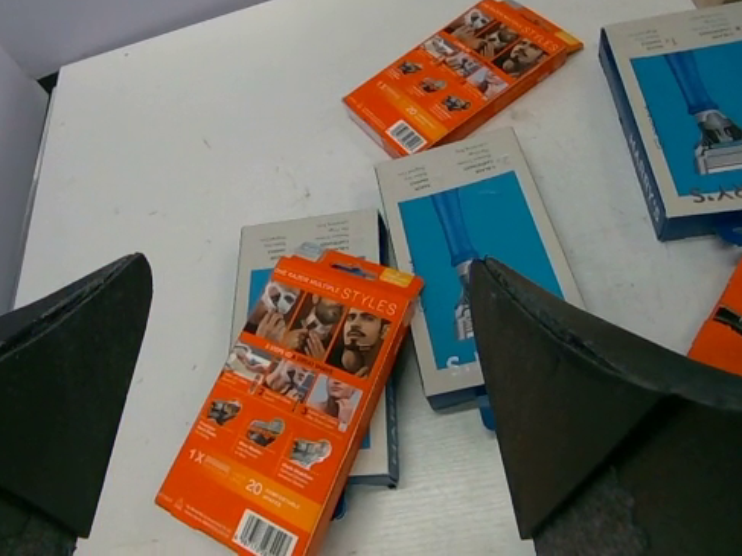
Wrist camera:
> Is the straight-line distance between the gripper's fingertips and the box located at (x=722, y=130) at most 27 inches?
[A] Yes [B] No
A
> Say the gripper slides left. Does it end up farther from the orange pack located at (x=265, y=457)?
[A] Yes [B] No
B
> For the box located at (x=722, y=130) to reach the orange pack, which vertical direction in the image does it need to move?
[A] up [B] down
B
